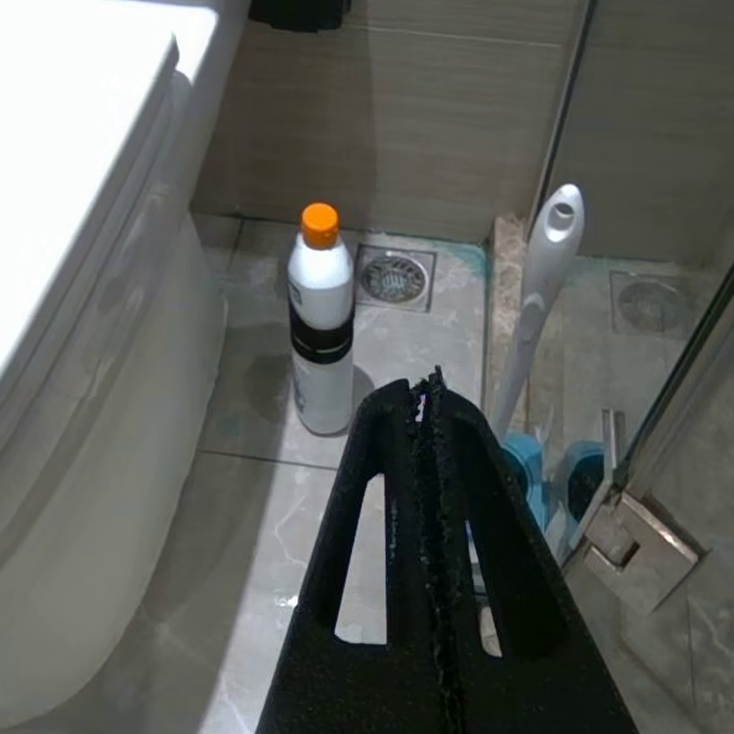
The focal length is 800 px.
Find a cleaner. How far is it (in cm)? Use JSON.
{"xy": [322, 324], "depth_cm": 74.7}
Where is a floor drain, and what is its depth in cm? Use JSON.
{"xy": [396, 275], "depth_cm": 103.1}
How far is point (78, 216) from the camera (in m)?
0.460
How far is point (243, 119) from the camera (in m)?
0.950
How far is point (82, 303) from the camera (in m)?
0.457
